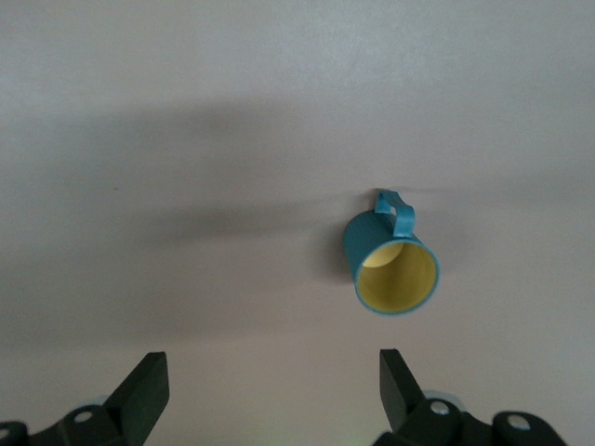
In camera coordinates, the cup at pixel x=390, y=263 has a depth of 43.9 cm.
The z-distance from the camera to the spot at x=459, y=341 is 49.5 cm.
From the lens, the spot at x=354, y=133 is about 38.5 cm away.
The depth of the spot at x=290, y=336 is 48.5 cm.
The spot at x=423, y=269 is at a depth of 37.6 cm.
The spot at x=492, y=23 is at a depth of 34.7 cm.
